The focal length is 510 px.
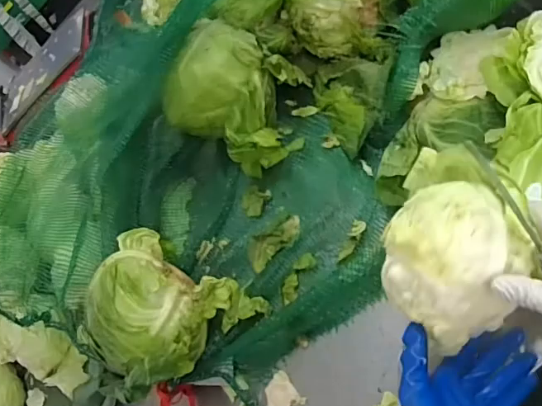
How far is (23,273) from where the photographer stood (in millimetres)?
747

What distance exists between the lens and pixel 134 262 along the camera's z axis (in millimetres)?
578

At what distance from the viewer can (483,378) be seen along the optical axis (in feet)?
1.375

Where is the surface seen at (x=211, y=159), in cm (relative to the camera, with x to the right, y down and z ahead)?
(-9.3, -6.4, 76.9)

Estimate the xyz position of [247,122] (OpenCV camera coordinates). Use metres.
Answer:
(-0.034, -0.103, 0.663)

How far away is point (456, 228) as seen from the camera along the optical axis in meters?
0.379

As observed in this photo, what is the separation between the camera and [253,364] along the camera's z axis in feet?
1.949

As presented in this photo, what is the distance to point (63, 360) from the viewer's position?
2.578ft

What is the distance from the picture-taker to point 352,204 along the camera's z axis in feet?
1.991

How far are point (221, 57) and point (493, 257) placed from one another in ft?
1.497

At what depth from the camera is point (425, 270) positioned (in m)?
0.386

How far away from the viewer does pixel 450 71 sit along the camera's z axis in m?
0.600

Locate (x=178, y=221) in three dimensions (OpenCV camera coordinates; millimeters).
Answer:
(-143, 26, 764)
